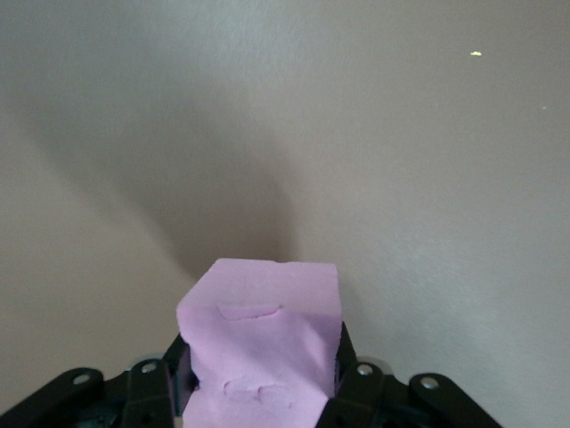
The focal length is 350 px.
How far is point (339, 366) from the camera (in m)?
0.12
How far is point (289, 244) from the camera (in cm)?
23.1
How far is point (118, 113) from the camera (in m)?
0.22
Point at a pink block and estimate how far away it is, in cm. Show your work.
Pixel: (260, 321)
Endpoints: (188, 343), (338, 343)
Span in pixels = 338 - 188 = 150 px
Actual span ≈ 5.6 cm
Depth = focal length · actual span / span in pixels = 350 · 5.6 / 150 = 13.1 cm
